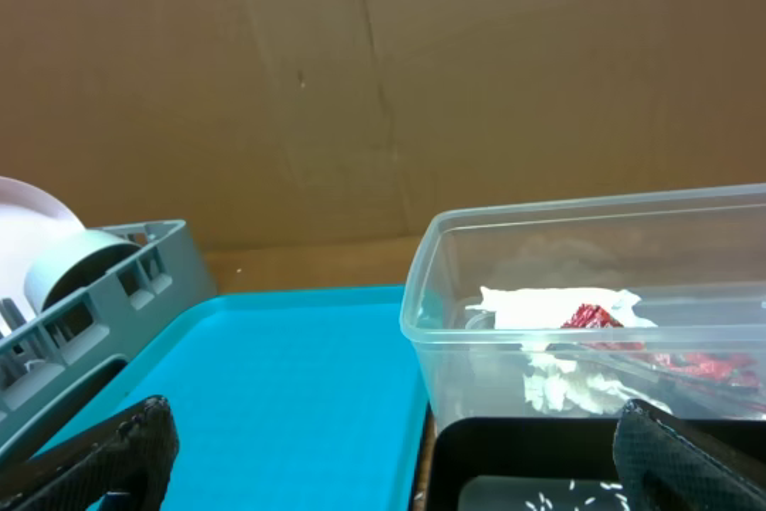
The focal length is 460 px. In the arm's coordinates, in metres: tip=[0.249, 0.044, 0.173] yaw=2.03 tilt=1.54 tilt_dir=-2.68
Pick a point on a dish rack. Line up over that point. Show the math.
Dish rack: at (43, 369)
Where the gripper would land: below the picture
Offset right in the picture ~ -0.319 m
Offset up in the picture ~ 0.229 m
Picture right, in the arm's axes = (cos(yaw), sin(yaw)) = (cos(2.03), sin(2.03)) = (-0.443, 0.896)
Picture up, in the arm's axes = (-sin(yaw), cos(yaw)) = (-0.896, -0.443)
Move = offset right * picture right + offset up * picture up = -0.319 * (-0.443, 0.896) + 0.229 * (-0.896, -0.443) = (-0.064, -0.387) m
New position = tip + move = (0.249, 0.044) + (-0.064, -0.387) = (0.185, -0.343) m
Length of the move = sqrt((-0.064)**2 + (-0.387)**2) = 0.392 m
Lined up already (within 0.02 m)? 0.392 >= 0.02, so no
